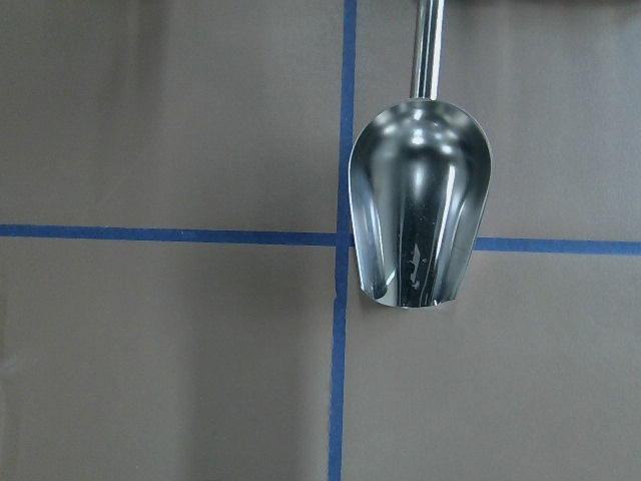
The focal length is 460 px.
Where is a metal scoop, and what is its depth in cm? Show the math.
Location: (419, 160)
Endpoints: (352, 153), (490, 153)
Size in the image = 490 - 352 = 138 px
True size ≈ 9.3 cm
Distance = focal length * true size / size in the image = 460 * 9.3 / 138 = 31.0 cm
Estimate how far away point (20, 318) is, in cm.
37.0
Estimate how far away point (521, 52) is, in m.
0.36
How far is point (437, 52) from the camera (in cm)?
31.0
